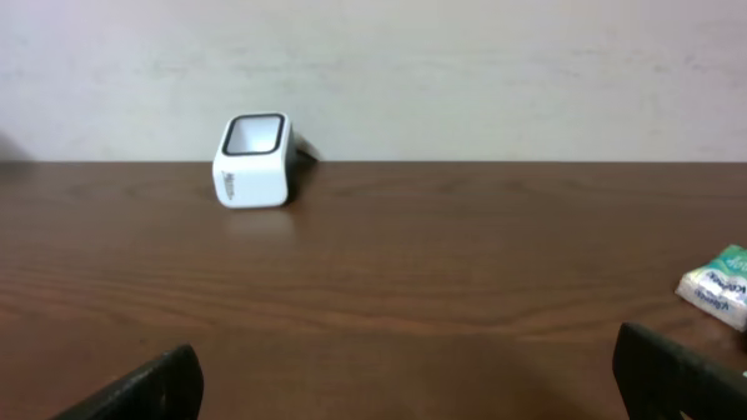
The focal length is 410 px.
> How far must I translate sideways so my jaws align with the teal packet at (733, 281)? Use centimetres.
right 26.6 cm
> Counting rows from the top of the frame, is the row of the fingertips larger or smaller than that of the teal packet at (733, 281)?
larger
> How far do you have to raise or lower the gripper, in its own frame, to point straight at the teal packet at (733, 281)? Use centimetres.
down 10.3 cm
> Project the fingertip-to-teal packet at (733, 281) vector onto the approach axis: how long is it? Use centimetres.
20.0 cm
